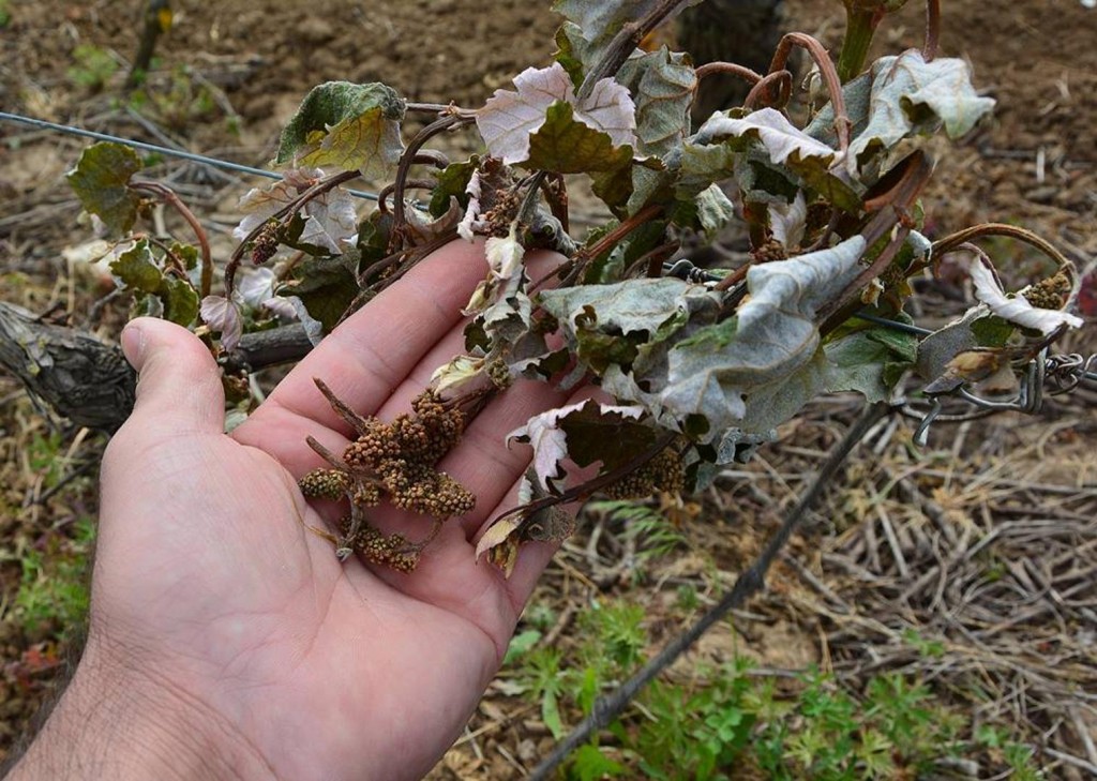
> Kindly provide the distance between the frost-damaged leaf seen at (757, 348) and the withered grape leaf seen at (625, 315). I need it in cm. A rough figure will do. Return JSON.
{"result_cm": 4}
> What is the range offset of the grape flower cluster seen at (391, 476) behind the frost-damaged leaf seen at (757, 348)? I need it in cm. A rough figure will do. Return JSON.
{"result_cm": 7}
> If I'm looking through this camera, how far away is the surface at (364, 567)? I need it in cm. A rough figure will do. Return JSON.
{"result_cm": 46}
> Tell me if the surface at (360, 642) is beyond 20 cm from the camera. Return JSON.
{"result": true}
